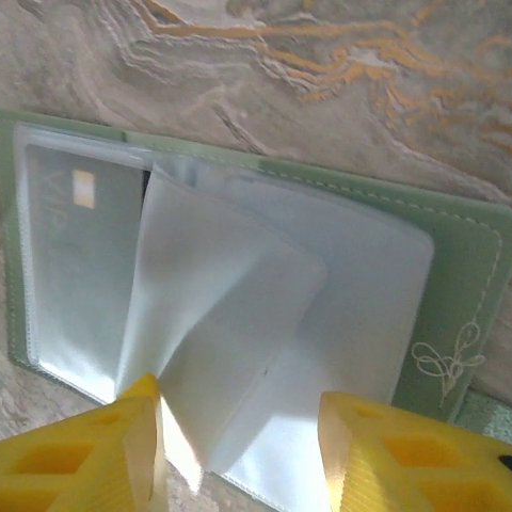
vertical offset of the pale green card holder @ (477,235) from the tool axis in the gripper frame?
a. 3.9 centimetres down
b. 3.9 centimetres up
b. 3.9 centimetres up
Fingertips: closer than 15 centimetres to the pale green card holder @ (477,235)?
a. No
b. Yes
b. Yes
